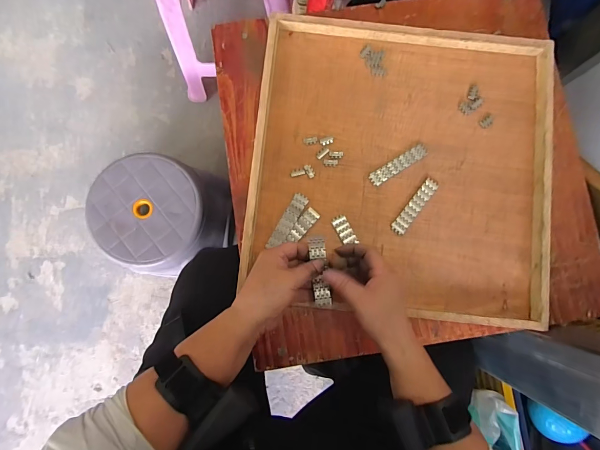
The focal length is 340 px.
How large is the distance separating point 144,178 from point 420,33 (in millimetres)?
604

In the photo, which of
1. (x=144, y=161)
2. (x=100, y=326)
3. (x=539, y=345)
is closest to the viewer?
(x=539, y=345)

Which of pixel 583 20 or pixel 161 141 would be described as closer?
pixel 583 20

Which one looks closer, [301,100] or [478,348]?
[301,100]

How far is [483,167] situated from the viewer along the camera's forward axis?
47.7cm

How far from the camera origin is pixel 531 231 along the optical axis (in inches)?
18.32

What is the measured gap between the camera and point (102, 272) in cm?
97.6

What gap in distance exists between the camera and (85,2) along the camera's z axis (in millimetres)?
1101

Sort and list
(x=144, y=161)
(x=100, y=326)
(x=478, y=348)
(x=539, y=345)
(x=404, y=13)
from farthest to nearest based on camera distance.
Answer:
(x=100, y=326) → (x=144, y=161) → (x=478, y=348) → (x=404, y=13) → (x=539, y=345)

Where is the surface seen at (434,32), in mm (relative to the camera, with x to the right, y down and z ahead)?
(191, -274, 482)

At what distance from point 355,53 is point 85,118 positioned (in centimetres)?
90.2

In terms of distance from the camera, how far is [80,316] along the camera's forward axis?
0.968 metres

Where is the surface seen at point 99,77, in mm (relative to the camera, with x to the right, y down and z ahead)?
(-614, -452, 1052)

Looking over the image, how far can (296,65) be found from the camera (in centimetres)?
49.0

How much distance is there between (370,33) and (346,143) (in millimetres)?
165

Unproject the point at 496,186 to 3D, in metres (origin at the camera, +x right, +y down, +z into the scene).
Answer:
(0.275, -0.053, 0.473)

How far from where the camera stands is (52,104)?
1042 millimetres

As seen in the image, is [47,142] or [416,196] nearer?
[416,196]

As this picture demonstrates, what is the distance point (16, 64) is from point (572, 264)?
4.888 ft

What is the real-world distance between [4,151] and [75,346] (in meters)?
0.638

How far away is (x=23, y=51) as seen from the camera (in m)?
1.065

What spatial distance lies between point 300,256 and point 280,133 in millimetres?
189

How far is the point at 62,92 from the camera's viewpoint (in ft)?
3.439
